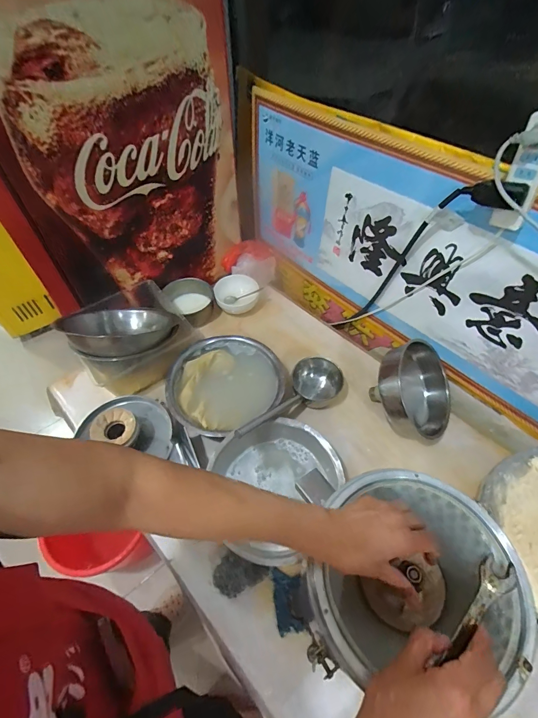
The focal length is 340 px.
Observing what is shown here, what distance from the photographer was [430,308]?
0.93 meters

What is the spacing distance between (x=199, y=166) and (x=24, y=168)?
45.2cm

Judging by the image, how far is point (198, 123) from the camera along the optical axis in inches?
36.85

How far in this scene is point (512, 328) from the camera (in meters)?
0.78

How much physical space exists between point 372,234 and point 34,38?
81.2 centimetres

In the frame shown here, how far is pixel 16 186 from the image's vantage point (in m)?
0.75

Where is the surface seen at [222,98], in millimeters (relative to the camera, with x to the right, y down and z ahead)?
(-127, -710, 937)

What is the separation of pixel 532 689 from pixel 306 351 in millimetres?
883

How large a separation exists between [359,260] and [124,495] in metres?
0.89

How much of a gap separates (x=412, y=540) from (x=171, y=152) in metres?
1.04

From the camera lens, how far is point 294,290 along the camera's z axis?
1310 millimetres

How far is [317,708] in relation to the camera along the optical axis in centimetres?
62.0

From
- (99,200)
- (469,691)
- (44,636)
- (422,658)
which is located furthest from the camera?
(99,200)

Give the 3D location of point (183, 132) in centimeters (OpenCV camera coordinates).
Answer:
(-23.0, -60.7, 92.2)

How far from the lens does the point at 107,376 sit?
914 millimetres

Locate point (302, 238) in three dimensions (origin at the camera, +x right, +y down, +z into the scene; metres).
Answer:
(0.112, -0.401, 1.147)

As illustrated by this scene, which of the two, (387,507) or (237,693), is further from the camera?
(237,693)

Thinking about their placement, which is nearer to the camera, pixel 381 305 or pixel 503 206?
pixel 503 206

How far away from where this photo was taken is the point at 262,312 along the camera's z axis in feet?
4.00

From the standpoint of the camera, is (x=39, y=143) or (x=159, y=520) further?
(x=39, y=143)

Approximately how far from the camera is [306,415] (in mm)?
1021

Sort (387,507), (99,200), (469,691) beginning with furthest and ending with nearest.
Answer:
(99,200) → (387,507) → (469,691)

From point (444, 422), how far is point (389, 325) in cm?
33.1
